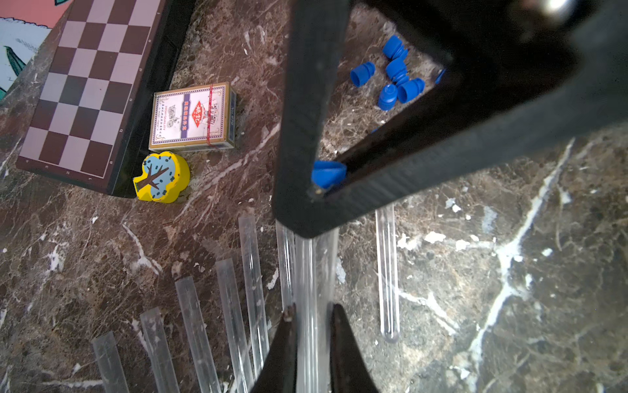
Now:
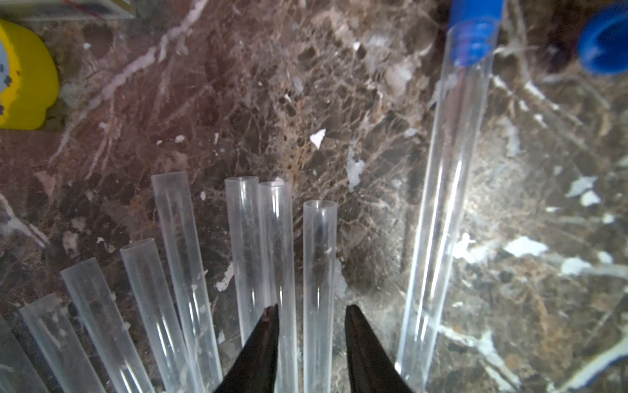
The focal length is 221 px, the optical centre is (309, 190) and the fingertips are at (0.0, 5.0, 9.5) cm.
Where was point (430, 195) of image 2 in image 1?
[380, 215]
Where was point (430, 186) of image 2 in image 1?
[379, 210]
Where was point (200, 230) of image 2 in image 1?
[259, 250]
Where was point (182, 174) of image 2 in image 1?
[251, 218]
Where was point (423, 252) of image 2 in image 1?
[383, 247]
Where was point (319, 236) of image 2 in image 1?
[327, 246]
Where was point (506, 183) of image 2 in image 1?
[415, 205]
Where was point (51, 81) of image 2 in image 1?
[187, 178]
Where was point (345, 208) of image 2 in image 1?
[339, 227]
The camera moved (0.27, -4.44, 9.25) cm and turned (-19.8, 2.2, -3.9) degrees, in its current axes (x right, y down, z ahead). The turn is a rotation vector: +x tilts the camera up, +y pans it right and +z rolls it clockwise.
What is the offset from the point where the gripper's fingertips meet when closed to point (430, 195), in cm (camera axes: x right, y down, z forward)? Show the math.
In image 1: (380, 215)
Lens distortion: small
Corrected for the turn = (380, 215) rotated by (19.8, -2.2, 3.9) degrees = (373, 142)
Shift in x = 373 - 430 = -57 px
Pixels from centre = 373 - 309 = 64 px
Depth = (focal length * move right - pixels from centre * move ahead) / shift = (221 * 0.27 - 64 * 9.25) / (-57) = (59.67 - 592) / (-57) = -532.33 / (-57) = 9.3 cm
Right of the camera = (x - centre x) * depth / focal length = (430 - 309) * 9.3 / 221 = 5.1 cm
Down from the camera = (y - centre y) * depth / focal length = (195 - 190) * 9.3 / 221 = 0.2 cm
From the fingertips = (right, down, depth) - fingertips = (5.1, 0.2, 9.3) - (0.0, 5.0, 9.5) = (5.1, -4.8, -0.2) cm
Would closing now pinch that exact spot? no
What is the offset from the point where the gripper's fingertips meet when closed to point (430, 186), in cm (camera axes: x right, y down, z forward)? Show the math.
In image 1: (379, 210)
Lens distortion: small
Corrected for the turn = (379, 210) rotated by (19.8, -2.2, 3.9) degrees = (372, 137)
Shift in x = 372 - 430 = -58 px
Pixels from centre = 372 - 309 = 63 px
Depth = (focal length * move right - pixels from centre * move ahead) / shift = (221 * 0.27 - 63 * 9.25) / (-58) = (59.67 - 582.75) / (-58) = -523.08 / (-58) = 9.0 cm
Right of the camera = (x - centre x) * depth / focal length = (430 - 309) * 9.0 / 221 = 4.9 cm
Down from the camera = (y - centre y) * depth / focal length = (186 - 190) * 9.0 / 221 = -0.2 cm
From the fingertips = (right, down, depth) - fingertips = (4.9, -0.2, 9.0) - (0.0, 5.0, 9.5) = (4.9, -5.2, -0.5) cm
Would closing now pinch that exact spot? no
